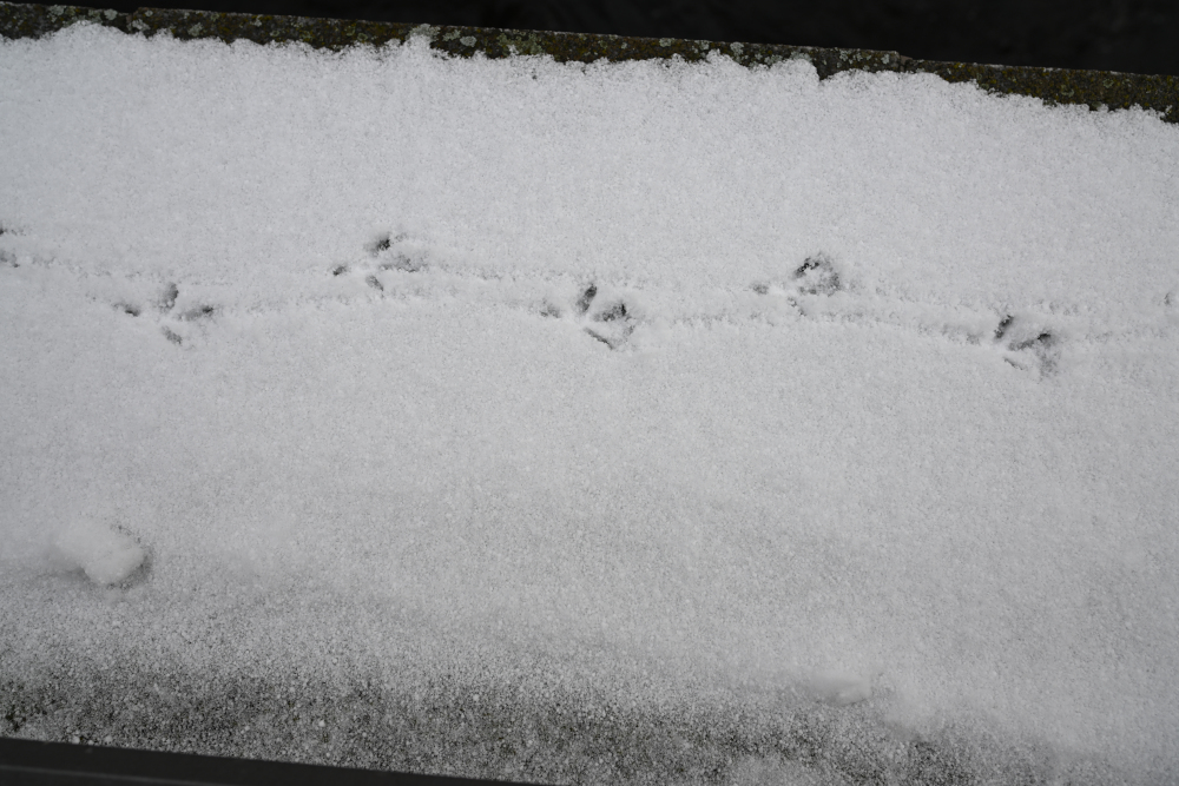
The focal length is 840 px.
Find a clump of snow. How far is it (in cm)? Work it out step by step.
Position in the image: (99, 552)
Endpoints: (58, 536), (140, 565)
Span in the image = sqrt((140 - 58)**2 + (565 - 536)**2) = 87 px
Actual span ~ 4.7 cm
Distance = focal length * actual span / span in the image = 840 * 4.7 / 87 = 45.4 cm
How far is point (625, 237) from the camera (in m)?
0.48
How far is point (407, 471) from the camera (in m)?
0.46
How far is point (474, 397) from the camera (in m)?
0.47
